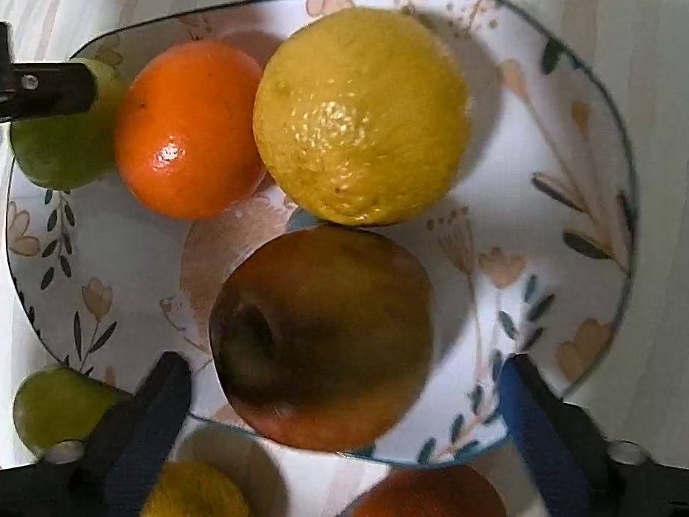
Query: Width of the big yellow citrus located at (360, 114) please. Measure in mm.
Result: 57 millimeters
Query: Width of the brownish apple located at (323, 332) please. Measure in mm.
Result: 58 millimeters
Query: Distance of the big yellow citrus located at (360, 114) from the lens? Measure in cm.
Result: 10.4 centimeters
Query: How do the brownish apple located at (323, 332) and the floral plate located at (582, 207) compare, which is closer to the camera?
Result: the brownish apple
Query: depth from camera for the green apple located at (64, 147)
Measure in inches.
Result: 6.1 inches
